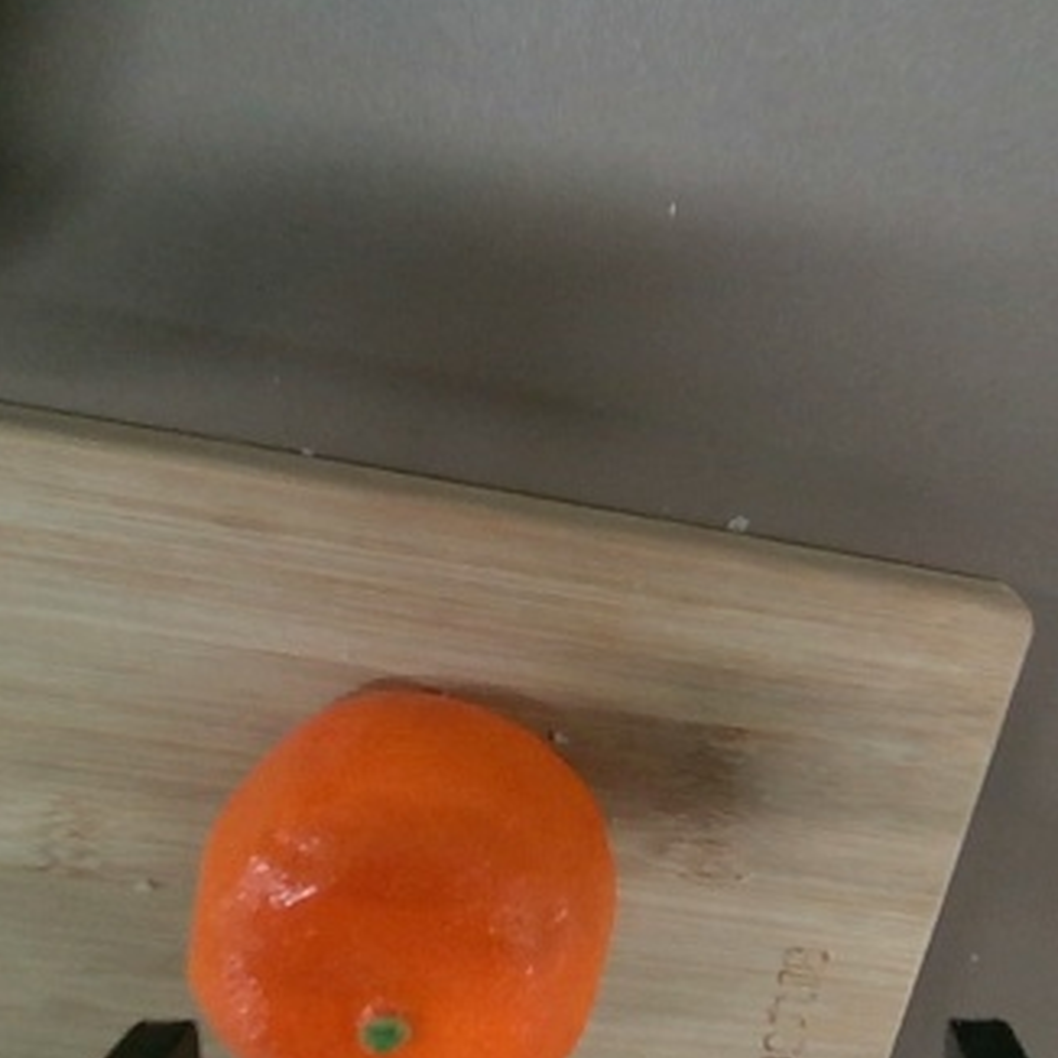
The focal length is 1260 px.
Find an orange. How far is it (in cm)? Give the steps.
Position in the image: (404, 913)
Opposite edges: (203, 878), (607, 940)
Size in pixels = √((607 − 203)² + (940 − 878)²) = 409 px
Real size ≈ 6.7 cm
Distance = focal length × real size ÷ size in pixels = 1260 × 6.7 ÷ 409 = 20.6 cm
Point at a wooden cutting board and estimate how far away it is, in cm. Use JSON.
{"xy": [56, 624], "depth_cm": 23.3}
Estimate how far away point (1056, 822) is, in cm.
27.9
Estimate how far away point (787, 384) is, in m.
0.240
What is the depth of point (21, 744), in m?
0.241
